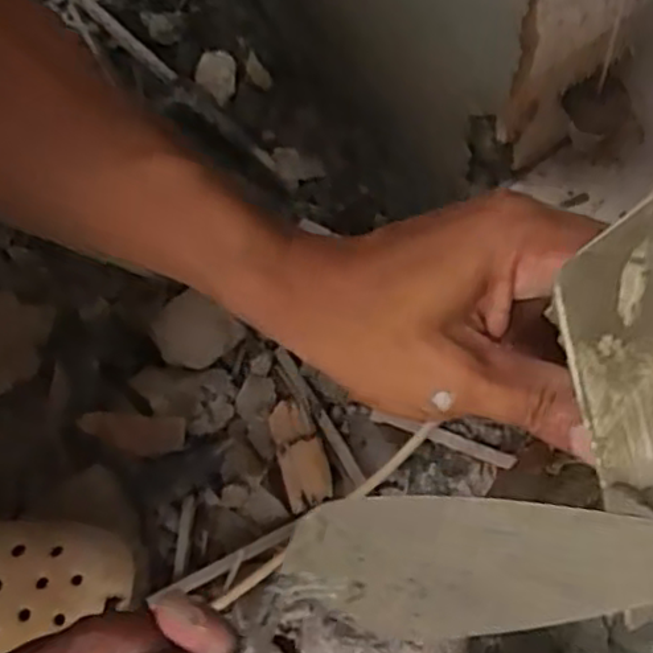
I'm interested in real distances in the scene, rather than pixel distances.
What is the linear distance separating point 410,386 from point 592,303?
75 mm

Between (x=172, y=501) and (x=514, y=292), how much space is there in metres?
0.38

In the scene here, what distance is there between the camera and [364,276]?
27.1cm

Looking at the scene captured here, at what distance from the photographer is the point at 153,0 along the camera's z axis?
760mm

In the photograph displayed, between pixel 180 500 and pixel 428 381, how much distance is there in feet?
1.18

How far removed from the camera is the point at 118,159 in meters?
0.29

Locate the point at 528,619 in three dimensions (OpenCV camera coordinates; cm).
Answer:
(7.5, 11.0, 29.4)

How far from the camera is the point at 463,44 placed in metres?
0.45

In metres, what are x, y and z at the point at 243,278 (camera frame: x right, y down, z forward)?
(-0.026, -0.015, 0.285)

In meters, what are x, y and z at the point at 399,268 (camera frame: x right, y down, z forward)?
(0.024, -0.018, 0.266)

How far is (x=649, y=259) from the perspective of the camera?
0.21m

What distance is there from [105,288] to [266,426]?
6.71 inches

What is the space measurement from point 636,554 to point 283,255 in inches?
6.07

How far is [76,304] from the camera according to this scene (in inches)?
25.52

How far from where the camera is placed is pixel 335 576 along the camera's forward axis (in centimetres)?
29.3

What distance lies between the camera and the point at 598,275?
0.20m

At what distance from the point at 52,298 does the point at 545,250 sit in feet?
1.57

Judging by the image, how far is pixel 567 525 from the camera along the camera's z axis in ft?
0.84
